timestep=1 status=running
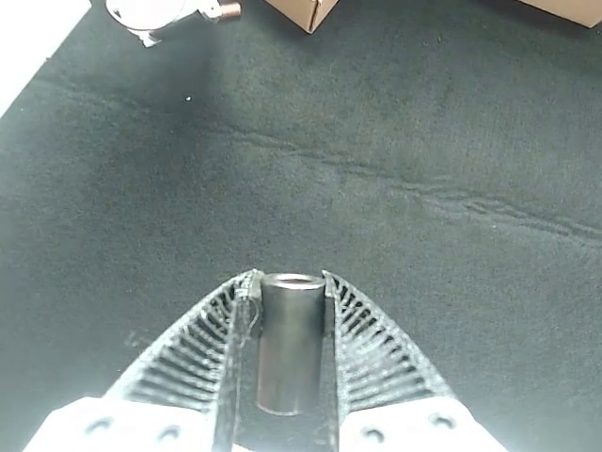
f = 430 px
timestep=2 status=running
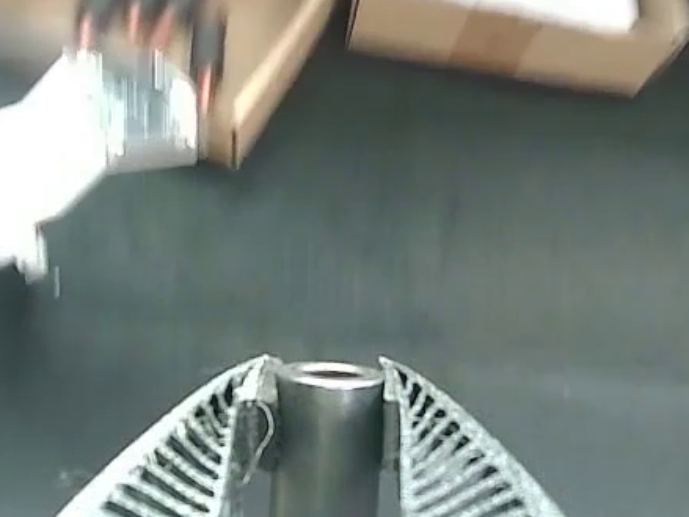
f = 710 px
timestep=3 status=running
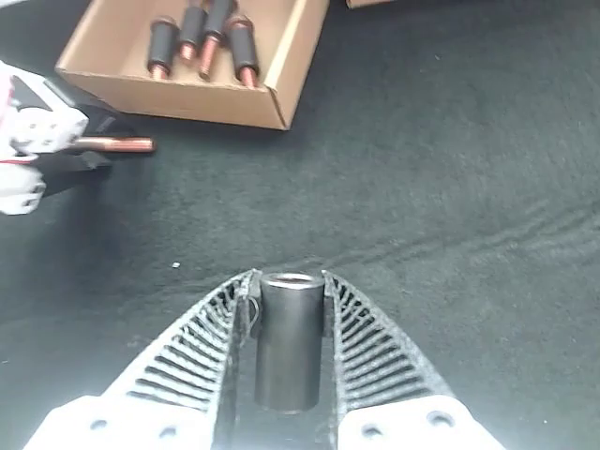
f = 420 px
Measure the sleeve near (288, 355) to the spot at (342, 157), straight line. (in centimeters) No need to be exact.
approx 17 centimetres
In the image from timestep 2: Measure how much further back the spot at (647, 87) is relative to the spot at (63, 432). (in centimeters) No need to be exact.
Just about 15 centimetres.
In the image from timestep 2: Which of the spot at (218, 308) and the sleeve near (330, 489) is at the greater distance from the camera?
The spot at (218, 308) sits farther back.
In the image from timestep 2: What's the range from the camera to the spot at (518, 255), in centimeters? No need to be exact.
Somewhere near 40 centimetres.
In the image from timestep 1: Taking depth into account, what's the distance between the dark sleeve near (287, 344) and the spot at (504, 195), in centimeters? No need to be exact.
I'd say 29 centimetres.
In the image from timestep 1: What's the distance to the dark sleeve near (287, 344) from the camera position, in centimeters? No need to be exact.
That's 13 centimetres.
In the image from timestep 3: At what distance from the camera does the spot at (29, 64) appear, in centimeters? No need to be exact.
About 36 centimetres.
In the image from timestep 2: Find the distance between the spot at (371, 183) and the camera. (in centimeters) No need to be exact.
Looks like 40 centimetres.
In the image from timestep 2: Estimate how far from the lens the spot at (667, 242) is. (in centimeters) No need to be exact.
Roughly 42 centimetres from the viewpoint.
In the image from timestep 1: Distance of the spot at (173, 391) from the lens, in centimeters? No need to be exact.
It's roughly 9 centimetres from the lens.
